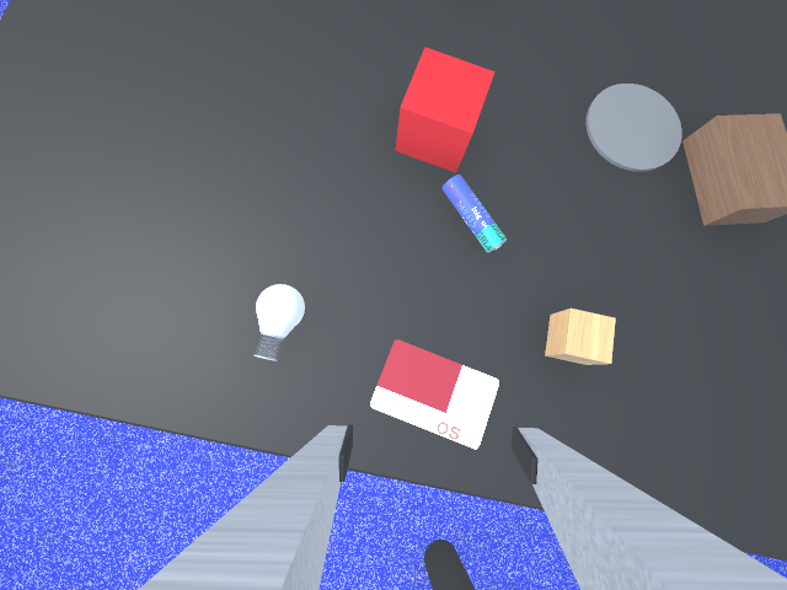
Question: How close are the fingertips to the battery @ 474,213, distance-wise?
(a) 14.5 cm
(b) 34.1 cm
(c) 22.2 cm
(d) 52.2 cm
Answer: c

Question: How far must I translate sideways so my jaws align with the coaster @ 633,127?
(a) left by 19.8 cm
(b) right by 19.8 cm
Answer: b

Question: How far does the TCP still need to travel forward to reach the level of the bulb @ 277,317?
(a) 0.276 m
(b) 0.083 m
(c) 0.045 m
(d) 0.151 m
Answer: d

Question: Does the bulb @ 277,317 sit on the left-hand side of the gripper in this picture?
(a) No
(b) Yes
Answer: b

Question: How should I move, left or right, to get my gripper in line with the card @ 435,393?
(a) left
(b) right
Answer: b

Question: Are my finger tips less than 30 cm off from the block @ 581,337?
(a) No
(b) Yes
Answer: b

